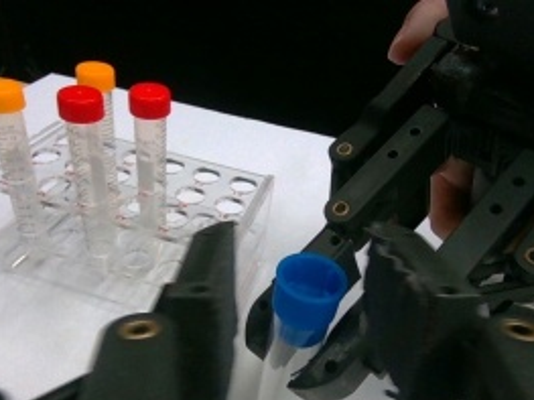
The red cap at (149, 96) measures 2 centimetres across.
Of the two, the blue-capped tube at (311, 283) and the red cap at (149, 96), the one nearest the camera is the blue-capped tube.
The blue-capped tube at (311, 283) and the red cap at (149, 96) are 16 centimetres apart.
